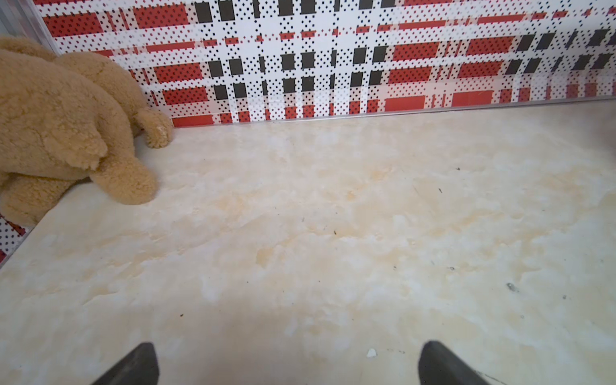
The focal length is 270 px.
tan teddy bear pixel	(22, 124)
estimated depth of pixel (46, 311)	19.7 cm
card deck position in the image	no card deck visible
